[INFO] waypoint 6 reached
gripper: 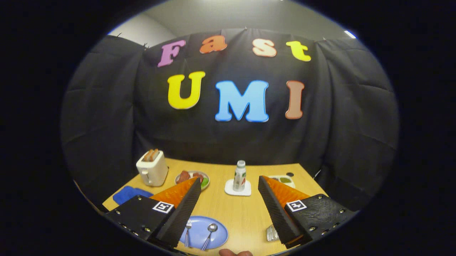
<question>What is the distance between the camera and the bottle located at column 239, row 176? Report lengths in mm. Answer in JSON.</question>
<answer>{"result_mm": 516}</answer>
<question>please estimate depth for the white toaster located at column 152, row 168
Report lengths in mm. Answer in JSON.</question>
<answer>{"result_mm": 469}</answer>
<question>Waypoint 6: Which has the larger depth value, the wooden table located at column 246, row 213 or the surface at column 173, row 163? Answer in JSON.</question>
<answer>{"result": "surface at column 173, row 163"}</answer>
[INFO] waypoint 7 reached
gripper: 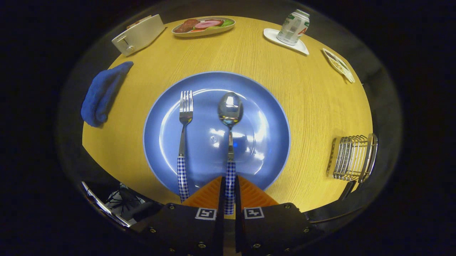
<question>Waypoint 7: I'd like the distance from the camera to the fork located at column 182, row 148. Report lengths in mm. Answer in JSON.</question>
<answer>{"result_mm": 153}</answer>
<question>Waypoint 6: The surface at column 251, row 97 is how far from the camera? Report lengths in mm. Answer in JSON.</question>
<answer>{"result_mm": 703}</answer>
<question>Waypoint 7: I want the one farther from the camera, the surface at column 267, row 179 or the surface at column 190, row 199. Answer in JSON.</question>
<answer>{"result": "surface at column 267, row 179"}</answer>
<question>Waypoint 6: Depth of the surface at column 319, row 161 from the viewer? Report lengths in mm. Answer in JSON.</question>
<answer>{"result_mm": 725}</answer>
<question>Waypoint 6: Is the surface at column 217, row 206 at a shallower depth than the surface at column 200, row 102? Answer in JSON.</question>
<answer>{"result": true}</answer>
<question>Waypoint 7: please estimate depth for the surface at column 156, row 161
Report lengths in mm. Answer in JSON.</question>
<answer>{"result_mm": 145}</answer>
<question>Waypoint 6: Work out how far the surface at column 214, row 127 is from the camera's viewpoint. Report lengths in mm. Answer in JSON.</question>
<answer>{"result_mm": 786}</answer>
